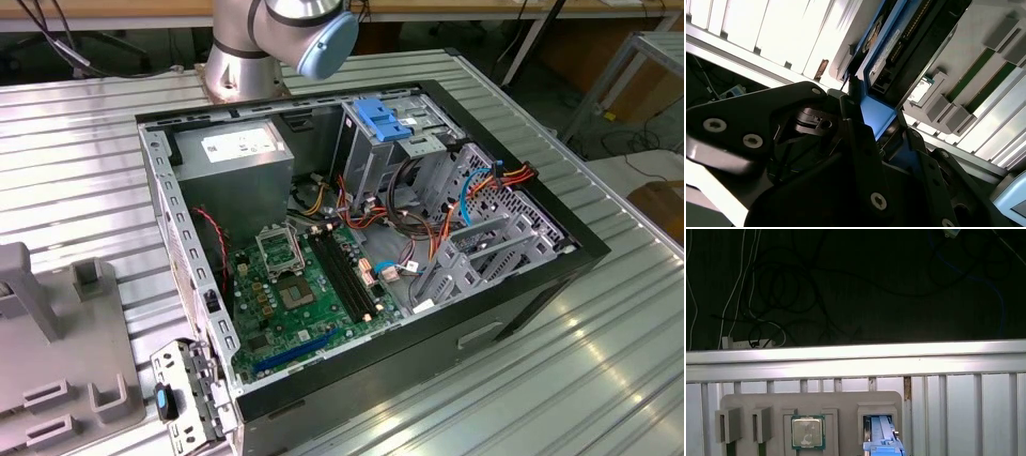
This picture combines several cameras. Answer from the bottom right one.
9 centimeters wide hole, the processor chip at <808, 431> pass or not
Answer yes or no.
Yes.
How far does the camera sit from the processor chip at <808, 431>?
Its depth is about 26.2 centimeters.
